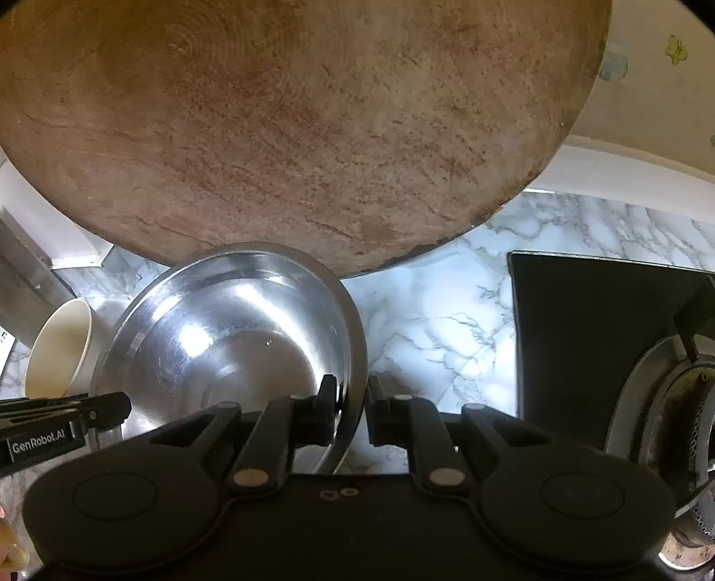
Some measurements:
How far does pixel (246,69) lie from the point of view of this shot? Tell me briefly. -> Estimated at 112 millimetres.
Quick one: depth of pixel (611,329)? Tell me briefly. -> 177 millimetres or so.
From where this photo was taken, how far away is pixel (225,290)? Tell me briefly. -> 201 millimetres.
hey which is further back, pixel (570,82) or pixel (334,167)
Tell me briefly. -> My answer is pixel (334,167).
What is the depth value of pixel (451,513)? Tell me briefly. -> Roughly 47 millimetres from the viewpoint.
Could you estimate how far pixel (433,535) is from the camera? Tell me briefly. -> It's 42 millimetres away.
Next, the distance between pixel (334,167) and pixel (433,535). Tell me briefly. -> They're about 159 millimetres apart.
